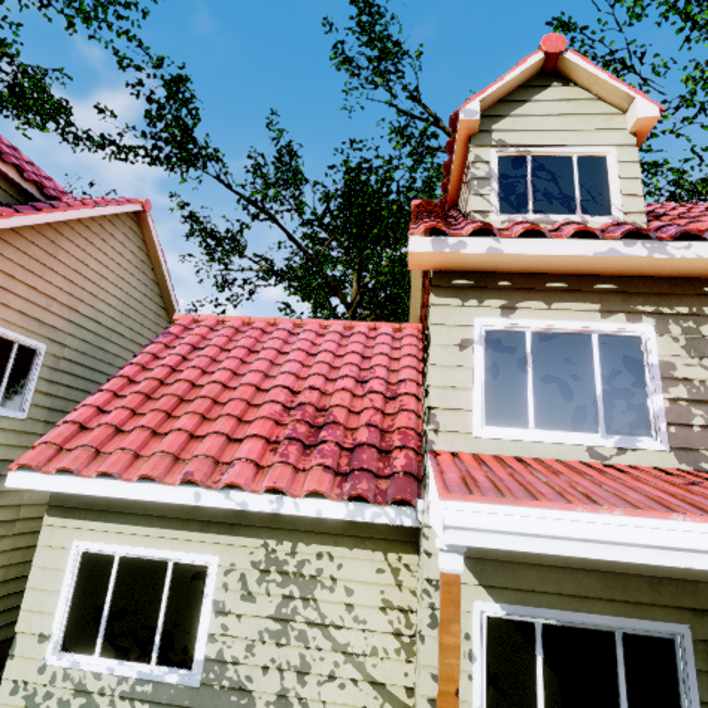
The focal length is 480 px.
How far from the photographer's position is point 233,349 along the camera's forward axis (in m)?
8.89

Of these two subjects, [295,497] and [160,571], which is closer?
[295,497]

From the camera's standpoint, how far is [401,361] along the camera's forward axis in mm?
8404

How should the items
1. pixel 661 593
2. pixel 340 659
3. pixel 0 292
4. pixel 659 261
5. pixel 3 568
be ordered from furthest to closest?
pixel 3 568 → pixel 0 292 → pixel 340 659 → pixel 659 261 → pixel 661 593

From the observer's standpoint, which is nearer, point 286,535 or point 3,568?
point 286,535

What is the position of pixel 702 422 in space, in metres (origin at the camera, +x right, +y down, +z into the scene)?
(3.69, 0.71, 5.14)

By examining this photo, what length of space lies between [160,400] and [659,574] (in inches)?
263

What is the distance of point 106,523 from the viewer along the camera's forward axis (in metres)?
6.41

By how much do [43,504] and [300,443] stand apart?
6197 mm

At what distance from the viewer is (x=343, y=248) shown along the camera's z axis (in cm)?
1725

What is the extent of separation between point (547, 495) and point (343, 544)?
3.24 meters

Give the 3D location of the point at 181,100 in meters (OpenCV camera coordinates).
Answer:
(-7.28, -10.68, 19.38)

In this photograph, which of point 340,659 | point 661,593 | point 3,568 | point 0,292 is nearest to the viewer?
point 661,593

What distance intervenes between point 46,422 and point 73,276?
292 cm

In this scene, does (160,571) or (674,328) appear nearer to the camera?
(674,328)

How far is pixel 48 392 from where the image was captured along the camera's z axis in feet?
30.0

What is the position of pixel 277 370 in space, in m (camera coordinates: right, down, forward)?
(-1.32, 0.26, 8.28)

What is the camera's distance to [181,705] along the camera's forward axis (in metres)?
5.79

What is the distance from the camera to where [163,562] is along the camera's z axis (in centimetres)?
626

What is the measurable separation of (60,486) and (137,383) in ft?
7.32

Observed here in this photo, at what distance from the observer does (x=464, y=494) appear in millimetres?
3308

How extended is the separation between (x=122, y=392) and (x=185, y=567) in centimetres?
301

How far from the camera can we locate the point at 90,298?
10.1 m
